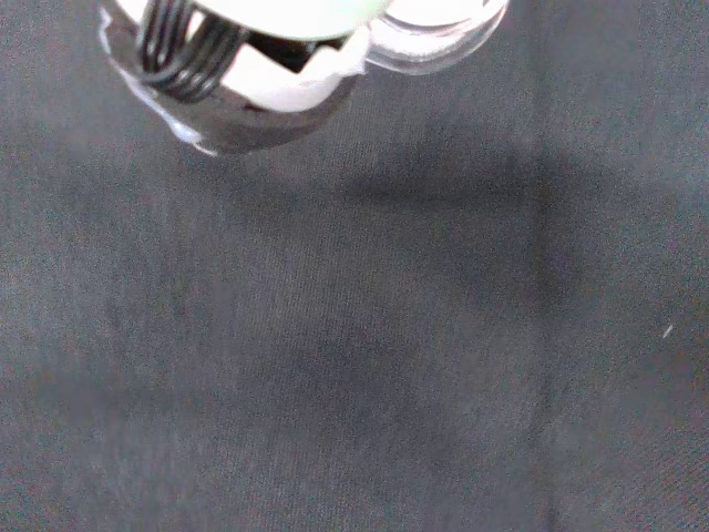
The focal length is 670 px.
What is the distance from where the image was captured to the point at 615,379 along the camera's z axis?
0.444 ft

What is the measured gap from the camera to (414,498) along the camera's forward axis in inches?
4.88

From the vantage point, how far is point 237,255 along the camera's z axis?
0.147 meters

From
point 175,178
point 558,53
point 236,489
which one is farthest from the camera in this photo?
point 558,53

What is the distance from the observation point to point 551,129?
0.543 ft

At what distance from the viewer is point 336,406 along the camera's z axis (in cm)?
13.2

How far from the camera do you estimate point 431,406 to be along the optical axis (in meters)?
0.132

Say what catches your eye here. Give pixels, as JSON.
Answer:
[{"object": "weighing funnel", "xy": [442, 28]}]

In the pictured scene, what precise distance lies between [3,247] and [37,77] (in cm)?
5.0

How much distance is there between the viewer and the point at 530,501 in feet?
0.407

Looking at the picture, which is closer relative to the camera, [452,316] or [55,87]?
[452,316]

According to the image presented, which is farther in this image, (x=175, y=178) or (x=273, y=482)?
(x=175, y=178)

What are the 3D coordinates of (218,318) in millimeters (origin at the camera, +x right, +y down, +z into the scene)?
(-29, 11, 140)

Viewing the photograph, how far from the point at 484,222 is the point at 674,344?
0.151 feet

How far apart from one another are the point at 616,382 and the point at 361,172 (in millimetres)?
72

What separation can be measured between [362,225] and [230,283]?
0.104 feet

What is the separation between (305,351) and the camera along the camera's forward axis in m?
0.137

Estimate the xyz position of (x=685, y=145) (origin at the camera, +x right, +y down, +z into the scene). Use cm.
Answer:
(7.8, -2.9, 16.4)
